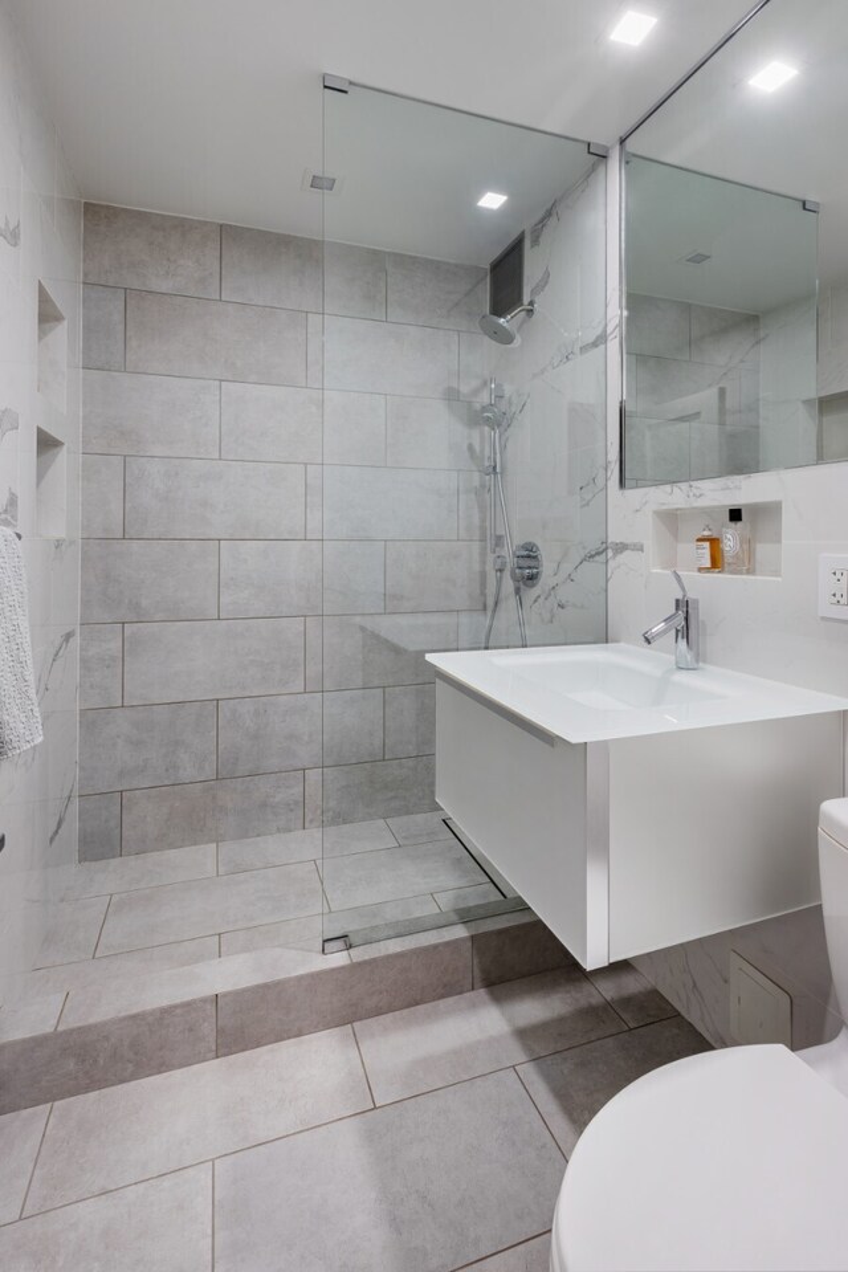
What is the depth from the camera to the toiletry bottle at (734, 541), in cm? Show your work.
Edge pixels: (736, 507), (736, 574)
Physical size across the line of sight ≈ 15.6 cm
Size in pixels = 574 - 507 = 67 px
Focal length ≈ 670 px
Depth = focal length * physical size / size in pixels = 670 * 15.6 / 67 = 156.0 cm
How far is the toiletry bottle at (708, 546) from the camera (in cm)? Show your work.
Edge pixels: (706, 525), (710, 572)
Physical size across the line of sight ≈ 11.3 cm
Size in pixels = sqrt((710 - 706)^2 + (572 - 525)^2) = 47 px
Depth = focal length * physical size / size in pixels = 670 * 11.3 / 47 = 161.1 cm
